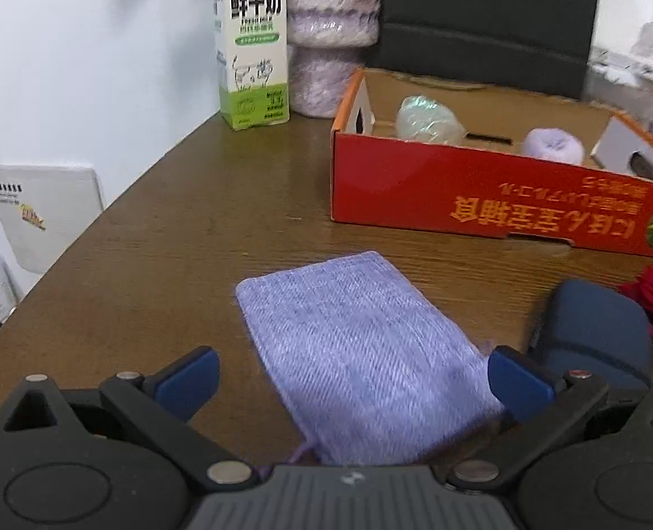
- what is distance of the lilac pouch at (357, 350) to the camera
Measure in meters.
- about 0.203 meters
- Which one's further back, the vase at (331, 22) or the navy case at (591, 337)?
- the vase
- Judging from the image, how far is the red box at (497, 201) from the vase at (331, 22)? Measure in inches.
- about 11.6 inches
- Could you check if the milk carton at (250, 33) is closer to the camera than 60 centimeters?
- yes
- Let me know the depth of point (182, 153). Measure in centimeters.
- about 42.1 centimeters
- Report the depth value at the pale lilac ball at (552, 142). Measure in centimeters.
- about 32.9 centimeters
